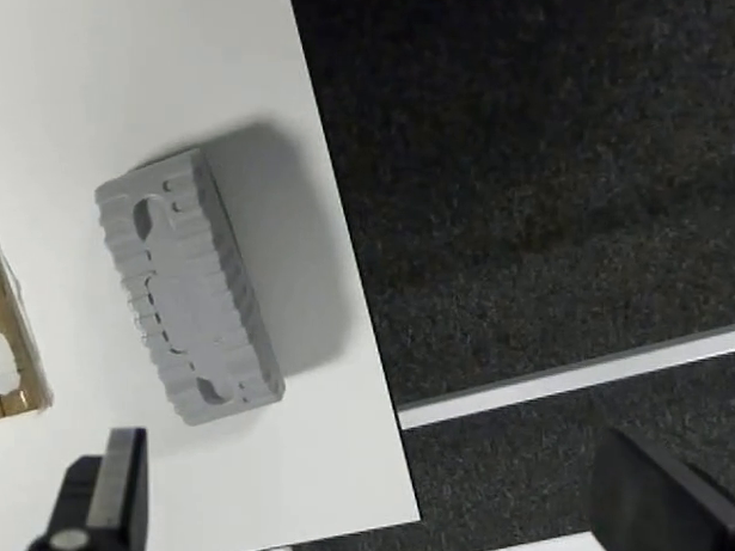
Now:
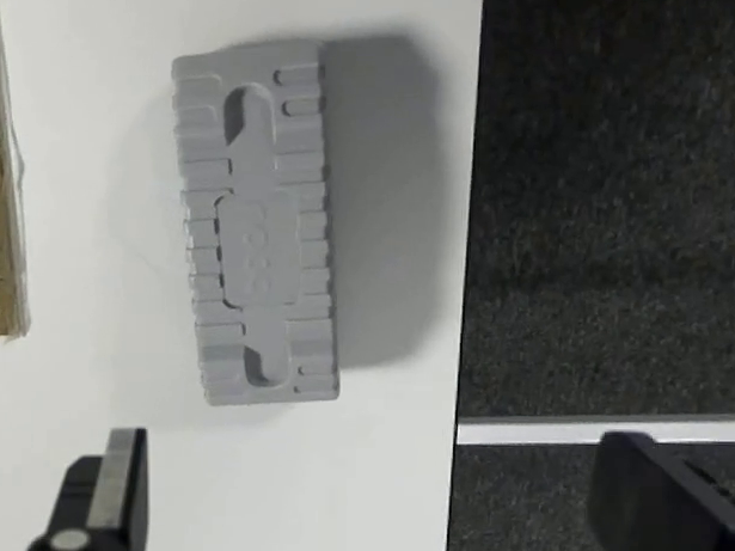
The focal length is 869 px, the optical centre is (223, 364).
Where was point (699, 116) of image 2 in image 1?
[659, 51]
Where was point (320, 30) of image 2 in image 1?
[201, 136]
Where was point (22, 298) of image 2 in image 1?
[42, 379]
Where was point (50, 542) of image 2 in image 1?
on the gripper
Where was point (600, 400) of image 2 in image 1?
[640, 334]
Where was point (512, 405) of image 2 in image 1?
[556, 358]
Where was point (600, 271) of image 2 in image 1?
[605, 216]
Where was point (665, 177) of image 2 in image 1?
[642, 115]
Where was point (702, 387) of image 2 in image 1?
out of view
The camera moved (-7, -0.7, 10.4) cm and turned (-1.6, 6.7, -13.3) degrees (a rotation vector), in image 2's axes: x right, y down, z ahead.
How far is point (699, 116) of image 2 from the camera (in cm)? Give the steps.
Same point in image 1: (659, 51)
Lens distortion: small
Corrected for the turn = (659, 51) rotated by (1.6, -6.7, 13.3) degrees = (601, 134)
Parallax in x = 601 - 699 = -98 px
Pixels from centre = 601 - 223 = 378 px
Depth = (focal length * move right - pixels from centre * move ahead) / parallax = (869 * (-7) - 378 * 10.4) / (-98) = (-6083 - 3931.2) / (-98) = -10014.2 / (-98) = 102.2 cm
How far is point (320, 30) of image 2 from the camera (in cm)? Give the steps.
Same point in image 1: (201, 136)
Lens distortion: small
Corrected for the turn = (201, 136) rotated by (1.6, -6.7, 13.3) degrees = (156, 98)
Parallax in x = 156 - 320 = -164 px
Pixels from centre = 156 - 223 = -67 px
Depth = (focal length * move right - pixels from centre * move ahead) / parallax = (869 * (-7) - (-67) * 10.4) / (-164) = (-6083 - (-696.8)) / (-164) = -5386.2 / (-164) = 32.8 cm
